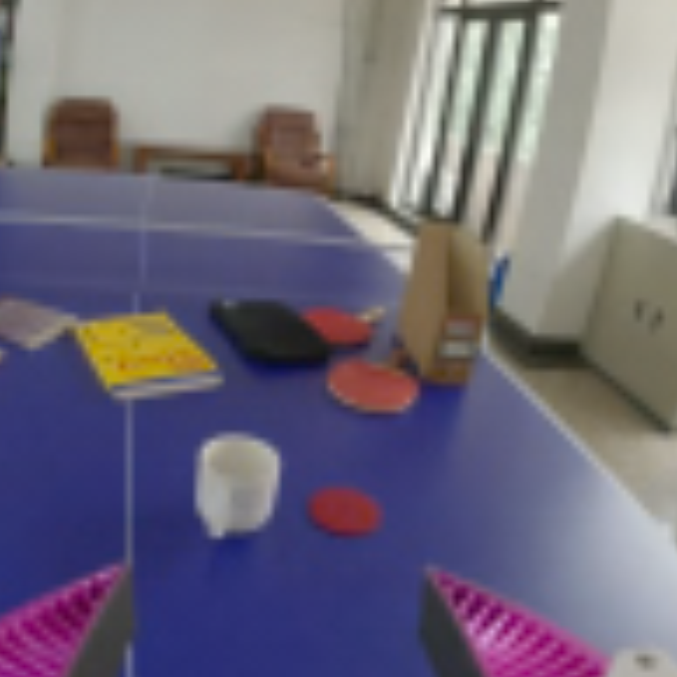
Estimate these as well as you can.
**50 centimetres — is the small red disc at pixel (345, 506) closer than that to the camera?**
no

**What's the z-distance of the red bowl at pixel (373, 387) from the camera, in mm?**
About 1059 millimetres.

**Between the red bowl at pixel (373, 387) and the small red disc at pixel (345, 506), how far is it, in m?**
Somewhere around 0.337 metres.

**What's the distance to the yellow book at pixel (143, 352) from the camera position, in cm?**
Around 98.9 centimetres.

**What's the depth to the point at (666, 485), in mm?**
Looks like 2422 millimetres.

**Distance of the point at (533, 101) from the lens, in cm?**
I'd estimate 439.6 centimetres.

